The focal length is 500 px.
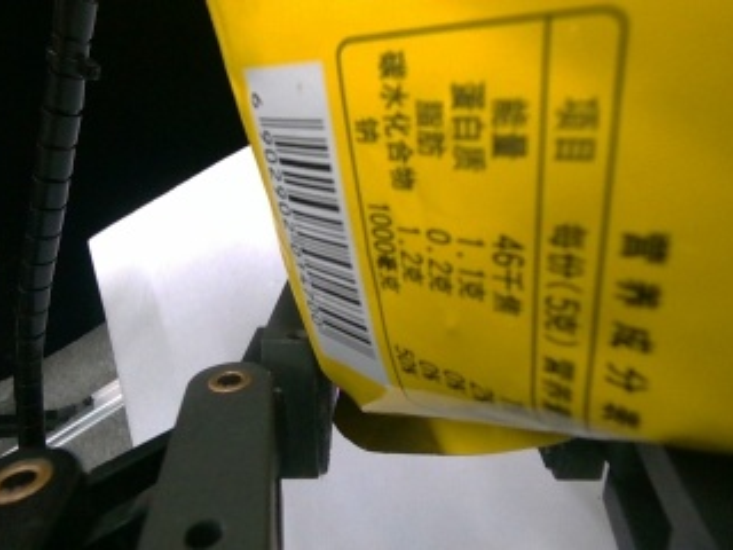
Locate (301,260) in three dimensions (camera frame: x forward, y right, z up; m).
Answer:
(0.070, -0.009, 0.002)

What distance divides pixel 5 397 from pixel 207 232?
1.334 m

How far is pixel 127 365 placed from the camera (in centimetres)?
25.1

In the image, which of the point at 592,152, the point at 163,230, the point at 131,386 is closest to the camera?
the point at 592,152

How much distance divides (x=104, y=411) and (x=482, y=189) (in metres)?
1.358

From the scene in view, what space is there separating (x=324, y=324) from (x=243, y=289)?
0.197m

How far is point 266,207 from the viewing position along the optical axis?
305 millimetres

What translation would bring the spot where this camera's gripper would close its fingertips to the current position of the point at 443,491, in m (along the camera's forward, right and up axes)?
(0.049, 0.013, -0.064)

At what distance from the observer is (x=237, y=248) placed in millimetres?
286

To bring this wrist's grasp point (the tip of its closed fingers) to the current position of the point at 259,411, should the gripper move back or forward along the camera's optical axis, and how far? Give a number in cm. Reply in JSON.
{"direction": "back", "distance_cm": 4.4}

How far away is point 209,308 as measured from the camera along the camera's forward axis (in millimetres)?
260

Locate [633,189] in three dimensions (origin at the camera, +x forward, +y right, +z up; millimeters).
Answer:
(44, 24, 8)

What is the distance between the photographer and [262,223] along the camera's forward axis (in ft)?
0.971

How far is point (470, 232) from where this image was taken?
53 mm

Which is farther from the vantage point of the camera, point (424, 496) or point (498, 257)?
point (424, 496)

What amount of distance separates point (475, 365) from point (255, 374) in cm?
3.3

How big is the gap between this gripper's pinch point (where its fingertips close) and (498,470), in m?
0.081

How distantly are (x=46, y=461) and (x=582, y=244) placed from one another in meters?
0.067

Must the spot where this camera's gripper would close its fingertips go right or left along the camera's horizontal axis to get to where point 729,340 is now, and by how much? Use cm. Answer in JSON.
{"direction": "right", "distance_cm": 2.2}

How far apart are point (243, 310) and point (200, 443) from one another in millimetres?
193

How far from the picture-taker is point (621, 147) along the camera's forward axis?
1.68 inches

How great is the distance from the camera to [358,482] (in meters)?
0.173

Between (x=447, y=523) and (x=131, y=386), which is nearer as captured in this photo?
(x=447, y=523)

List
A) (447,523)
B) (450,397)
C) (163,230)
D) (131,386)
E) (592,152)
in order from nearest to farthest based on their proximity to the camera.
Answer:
1. (592,152)
2. (450,397)
3. (447,523)
4. (131,386)
5. (163,230)

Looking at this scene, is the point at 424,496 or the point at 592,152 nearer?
the point at 592,152

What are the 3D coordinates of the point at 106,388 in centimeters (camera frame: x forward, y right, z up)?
(125.8, -64.8, -28.4)

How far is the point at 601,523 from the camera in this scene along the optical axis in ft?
0.460
